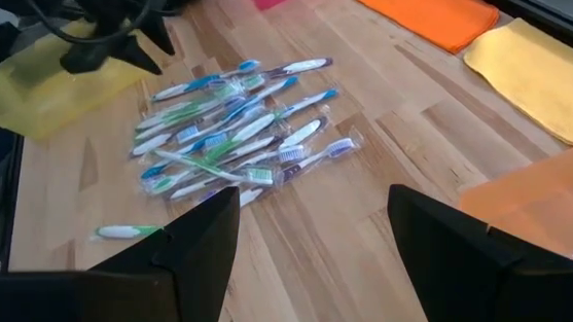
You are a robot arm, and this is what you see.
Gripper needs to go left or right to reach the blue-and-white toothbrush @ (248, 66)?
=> Left.
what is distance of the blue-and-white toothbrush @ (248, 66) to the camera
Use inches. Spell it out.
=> Twenty inches.
